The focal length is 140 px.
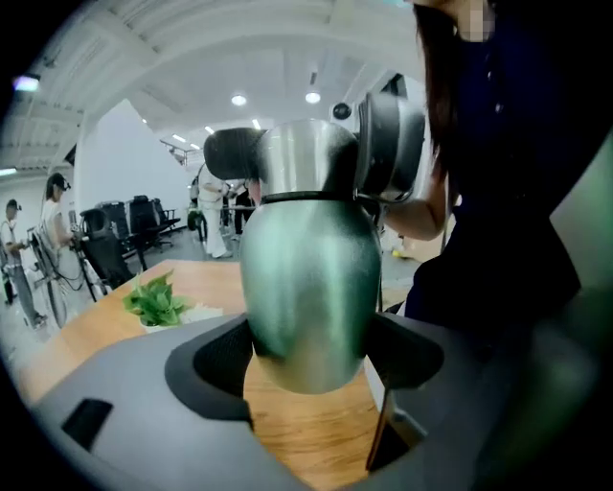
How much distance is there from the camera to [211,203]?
5.109 feet

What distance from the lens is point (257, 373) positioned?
169mm

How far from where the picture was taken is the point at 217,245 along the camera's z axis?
1938mm

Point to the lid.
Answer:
[298, 158]

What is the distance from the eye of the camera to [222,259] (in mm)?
1969

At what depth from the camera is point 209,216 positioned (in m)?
1.649
